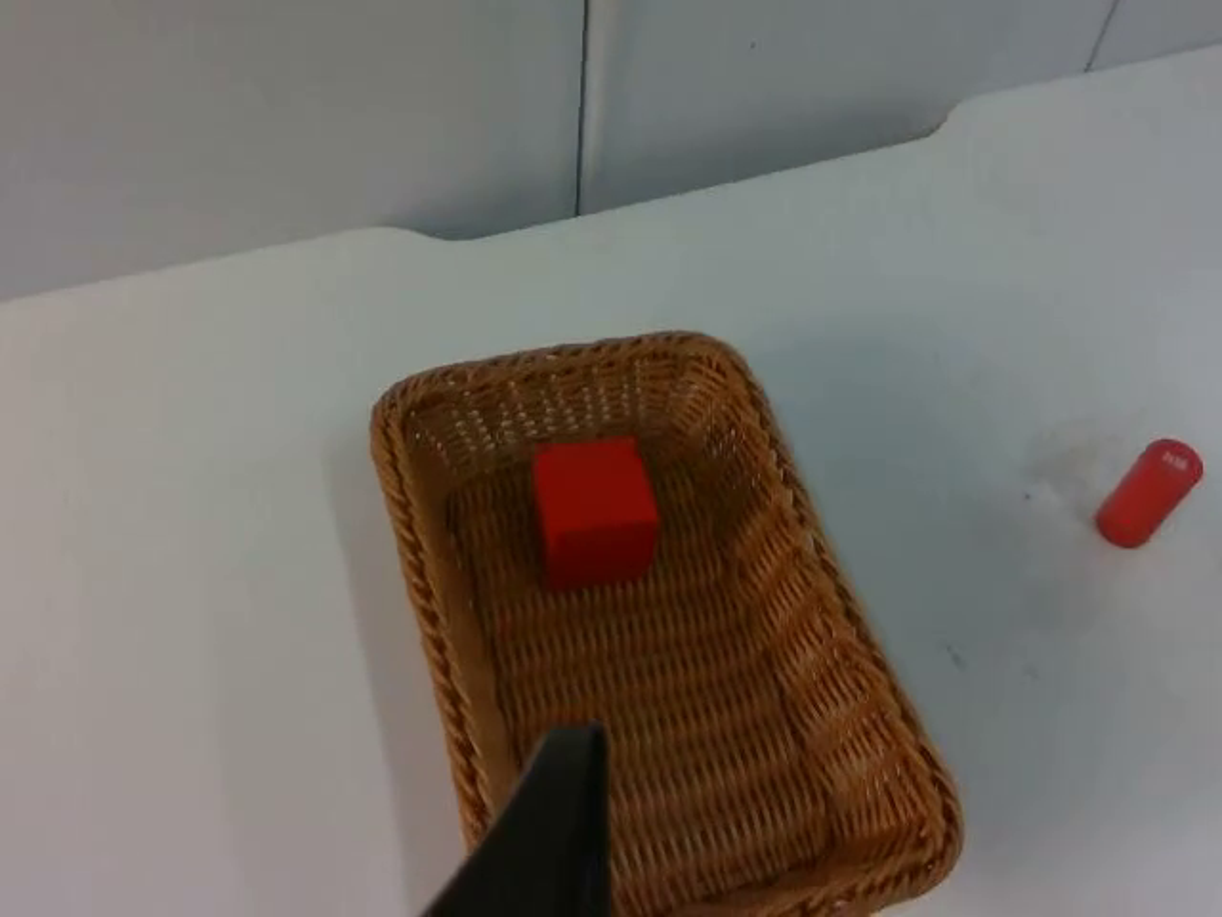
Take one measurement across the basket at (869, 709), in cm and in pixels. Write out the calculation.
True size: about 18.5 cm
Edge pixels: (436, 694), (851, 593)
Apparent size = sqrt((851 - 436)^2 + (694 - 593)^2) = 427 px
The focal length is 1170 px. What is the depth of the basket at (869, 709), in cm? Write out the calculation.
Distance from the camera = focal length * true size / apparent size = 1170 * 18.5 / 427 = 50.7 cm
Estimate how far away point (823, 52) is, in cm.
75.1
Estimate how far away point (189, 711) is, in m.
0.523
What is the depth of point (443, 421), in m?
0.568
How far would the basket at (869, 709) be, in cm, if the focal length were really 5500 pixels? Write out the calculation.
Distance from the camera = focal length * true size / apparent size = 5500 * 18.5 / 427 = 238.3 cm
